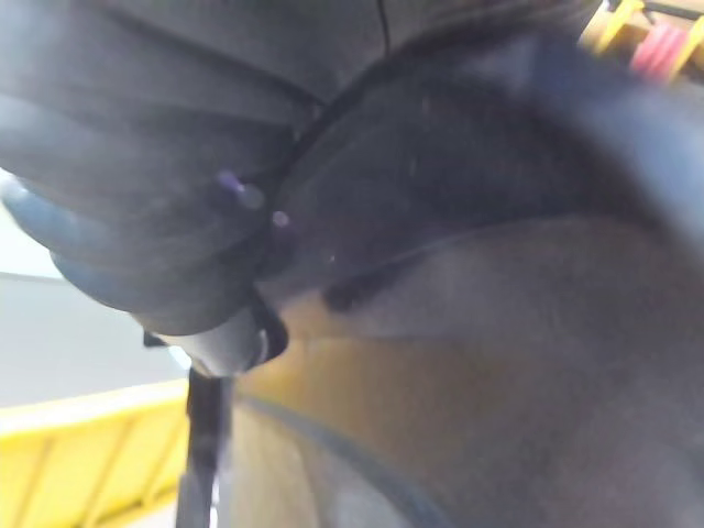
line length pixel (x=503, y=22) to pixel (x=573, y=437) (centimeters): 10.2
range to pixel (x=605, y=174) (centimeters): 8.7
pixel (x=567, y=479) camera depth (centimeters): 8.2
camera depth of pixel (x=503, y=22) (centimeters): 7.6
